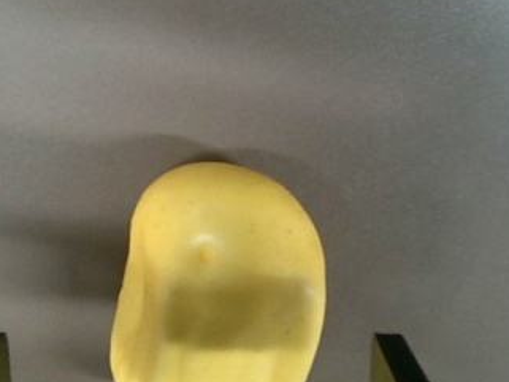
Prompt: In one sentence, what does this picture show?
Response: It shows a smooth, rounded yellow object lying on a plain grey surface.

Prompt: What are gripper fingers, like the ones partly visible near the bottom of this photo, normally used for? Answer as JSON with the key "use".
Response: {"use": "grasping and holding objects"}

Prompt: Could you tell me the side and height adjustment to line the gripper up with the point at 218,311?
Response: right by 0.8 cm, up by 2.6 cm

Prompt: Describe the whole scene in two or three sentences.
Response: A glossy, lumpy yellow object with a few small dark specks rests on a plain grey surface, partly cut off by the bottom of the picture. Soft shadows fall around it and a darker shadow crosses its lower part. Small parts of what look like gripper fingers show at the lower left edge and the lower right.

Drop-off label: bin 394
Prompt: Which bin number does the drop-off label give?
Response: Bin 394

